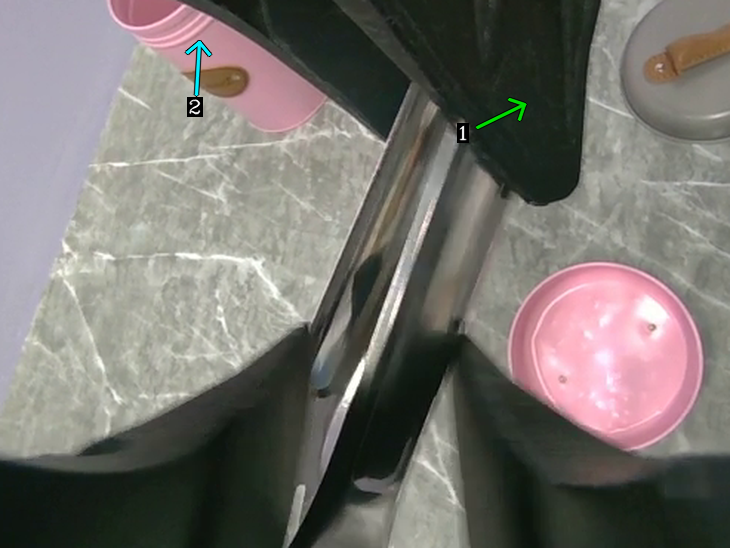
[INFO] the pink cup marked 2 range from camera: 41.5 centimetres.
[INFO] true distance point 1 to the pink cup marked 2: 36.0 centimetres.
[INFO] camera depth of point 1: 11.3 centimetres.
